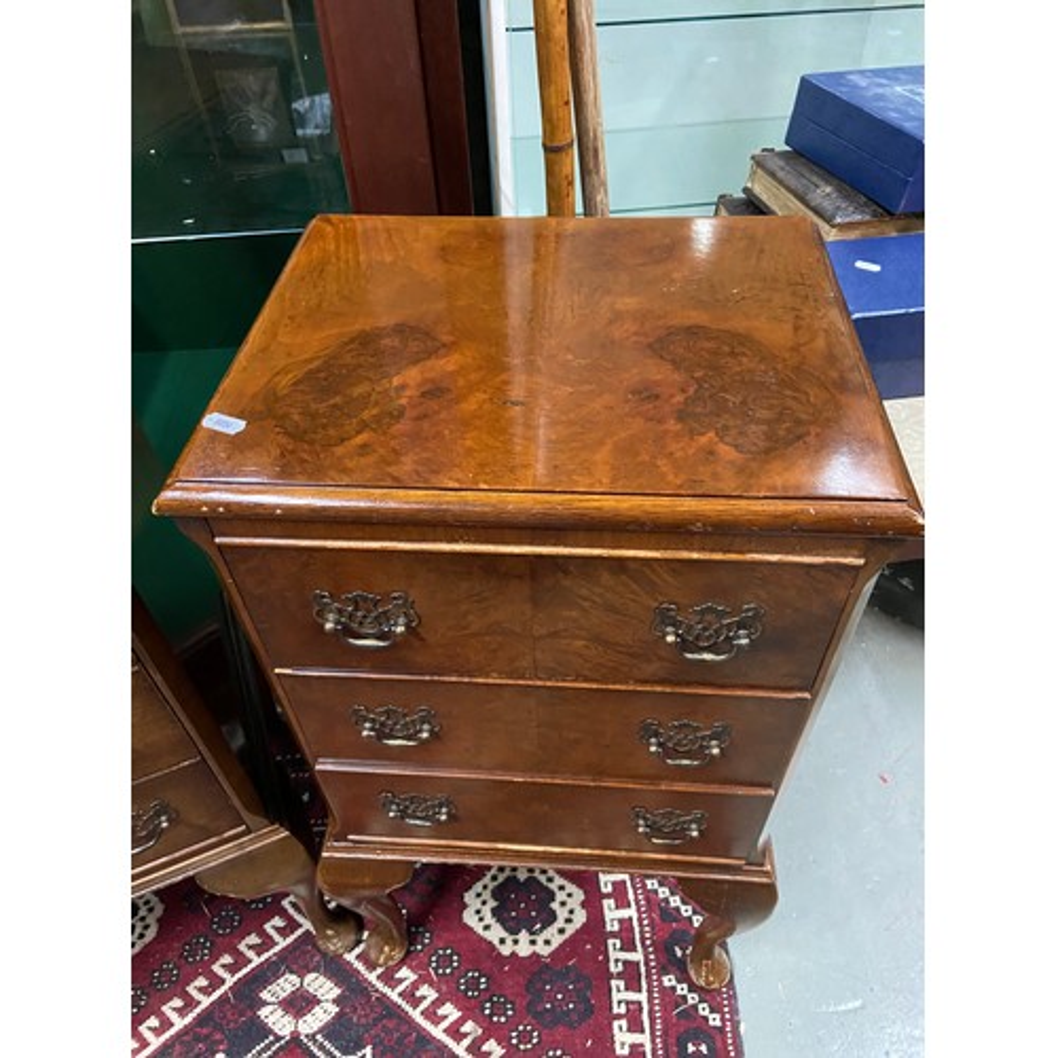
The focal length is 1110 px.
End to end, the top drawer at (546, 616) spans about 41.0 cm.
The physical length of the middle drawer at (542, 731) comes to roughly 39.7 cm.
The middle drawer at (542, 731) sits 87.7 cm from the camera.
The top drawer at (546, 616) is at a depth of 78.6 cm.
